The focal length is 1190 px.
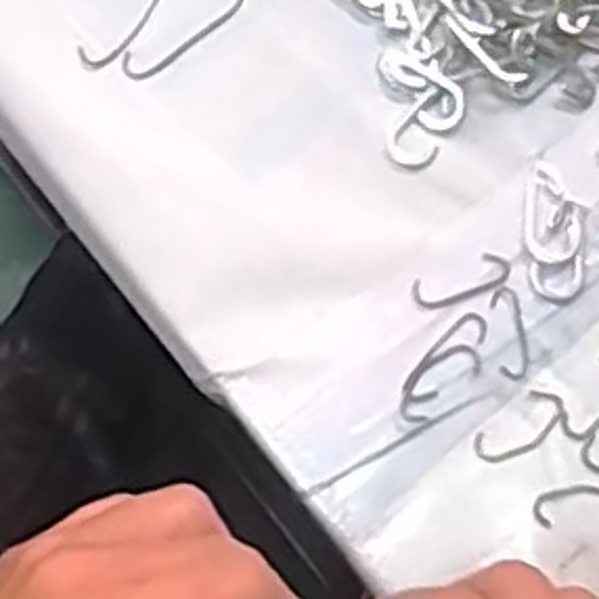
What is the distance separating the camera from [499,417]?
394 mm

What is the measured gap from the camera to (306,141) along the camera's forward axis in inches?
16.50

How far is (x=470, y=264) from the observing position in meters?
0.407

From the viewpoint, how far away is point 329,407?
1.297ft

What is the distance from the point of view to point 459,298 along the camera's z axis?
403mm

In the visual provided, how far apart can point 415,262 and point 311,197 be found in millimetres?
43

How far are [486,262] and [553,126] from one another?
0.057 meters

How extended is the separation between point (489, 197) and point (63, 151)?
150mm

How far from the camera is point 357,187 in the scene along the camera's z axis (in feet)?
1.360

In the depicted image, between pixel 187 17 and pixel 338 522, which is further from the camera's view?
pixel 187 17

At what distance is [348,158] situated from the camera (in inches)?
16.41

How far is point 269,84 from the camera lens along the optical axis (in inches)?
16.68

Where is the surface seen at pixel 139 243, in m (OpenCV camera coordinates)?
(-0.055, -0.019, 0.409)

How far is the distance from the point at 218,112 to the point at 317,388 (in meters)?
0.105

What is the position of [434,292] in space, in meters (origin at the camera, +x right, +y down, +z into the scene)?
(0.046, -0.003, 0.404)

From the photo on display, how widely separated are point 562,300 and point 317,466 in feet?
0.326

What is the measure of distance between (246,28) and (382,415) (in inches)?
5.85

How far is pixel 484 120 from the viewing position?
0.419 m

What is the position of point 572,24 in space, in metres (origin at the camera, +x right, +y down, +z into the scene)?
(0.098, -0.098, 0.418)
